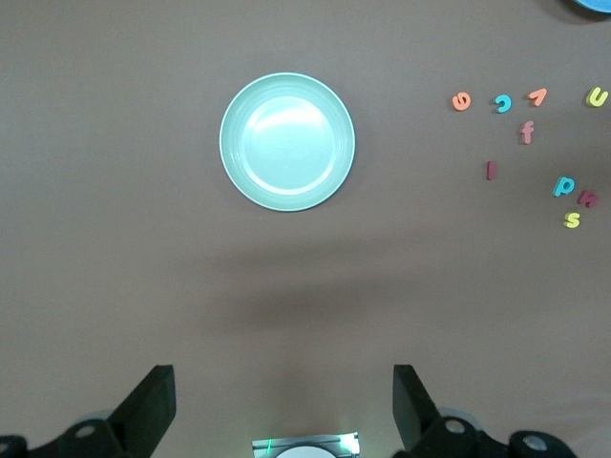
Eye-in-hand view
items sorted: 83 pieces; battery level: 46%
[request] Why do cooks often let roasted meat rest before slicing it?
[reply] Resting helps the meat hold on to its juices when it is cut.
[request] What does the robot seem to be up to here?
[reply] It may be about to handle the plate or the small coloured letters, though no action is clearly underway.
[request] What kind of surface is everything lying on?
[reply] A plain grey-brown surface
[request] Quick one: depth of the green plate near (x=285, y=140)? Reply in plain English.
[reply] It's 55.5 cm away.
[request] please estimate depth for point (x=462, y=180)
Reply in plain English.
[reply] Roughly 57.7 cm.
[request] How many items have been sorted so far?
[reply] So far, 83 pieces have been sorted.
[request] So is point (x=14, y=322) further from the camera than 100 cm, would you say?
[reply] no
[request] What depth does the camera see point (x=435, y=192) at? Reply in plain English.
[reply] Around 58.0 cm.
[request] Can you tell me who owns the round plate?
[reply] I can't tell who owns the plate from a photo.
